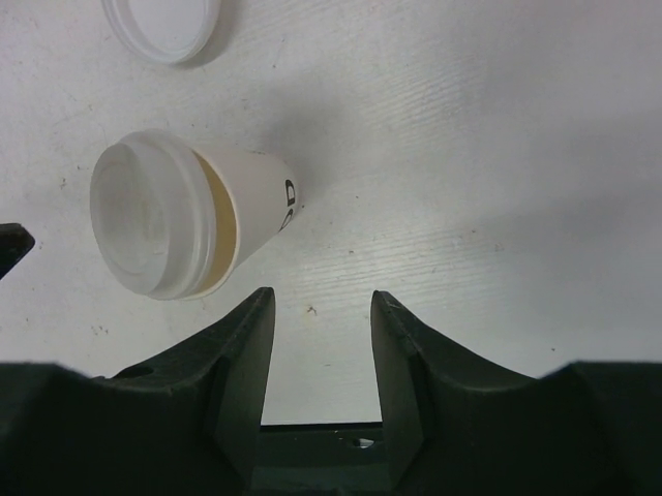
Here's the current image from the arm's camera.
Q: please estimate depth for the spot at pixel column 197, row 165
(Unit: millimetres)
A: 194
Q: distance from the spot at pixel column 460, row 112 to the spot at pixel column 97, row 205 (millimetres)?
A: 220
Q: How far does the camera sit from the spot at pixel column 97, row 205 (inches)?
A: 8.7
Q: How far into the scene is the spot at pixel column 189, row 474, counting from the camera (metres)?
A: 0.066
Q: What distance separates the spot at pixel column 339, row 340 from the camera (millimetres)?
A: 327
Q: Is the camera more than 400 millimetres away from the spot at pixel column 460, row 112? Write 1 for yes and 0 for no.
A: 0
